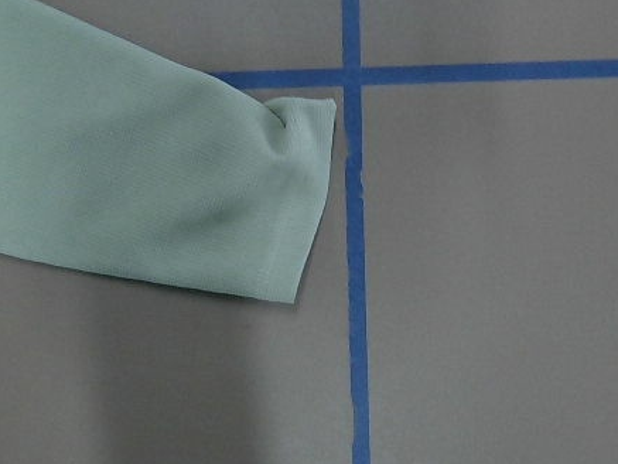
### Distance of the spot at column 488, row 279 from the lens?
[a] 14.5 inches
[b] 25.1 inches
a

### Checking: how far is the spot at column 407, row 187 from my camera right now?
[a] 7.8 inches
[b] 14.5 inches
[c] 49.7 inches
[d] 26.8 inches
b

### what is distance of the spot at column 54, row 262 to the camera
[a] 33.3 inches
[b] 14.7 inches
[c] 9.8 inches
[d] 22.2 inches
b

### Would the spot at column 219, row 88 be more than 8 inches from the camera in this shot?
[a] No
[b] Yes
b

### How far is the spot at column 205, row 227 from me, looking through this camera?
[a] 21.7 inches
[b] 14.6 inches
b

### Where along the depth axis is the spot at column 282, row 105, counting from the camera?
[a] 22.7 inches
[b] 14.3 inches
b

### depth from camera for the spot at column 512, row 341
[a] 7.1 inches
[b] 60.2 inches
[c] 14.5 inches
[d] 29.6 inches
c

